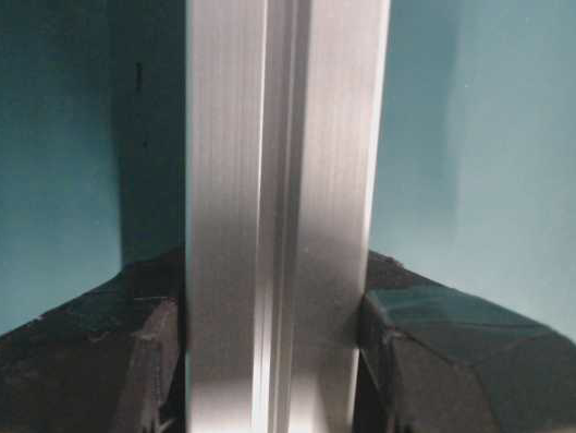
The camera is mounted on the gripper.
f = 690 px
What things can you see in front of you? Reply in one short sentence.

I can see a silver metal rail, a teal surface behind it, and dark gripper fingers at the lower edges.

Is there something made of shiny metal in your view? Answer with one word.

Yes

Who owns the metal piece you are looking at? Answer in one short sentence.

I can't tell who owns it from a photo.

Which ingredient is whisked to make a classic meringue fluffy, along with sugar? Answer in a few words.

Egg whites

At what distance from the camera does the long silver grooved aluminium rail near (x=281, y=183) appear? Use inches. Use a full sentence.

From the viewpoint of this photo, the long silver grooved aluminium rail near (x=281, y=183) is 4.3 inches away.

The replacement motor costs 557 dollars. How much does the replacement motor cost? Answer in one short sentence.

The replacement motor costs 557 dollars.

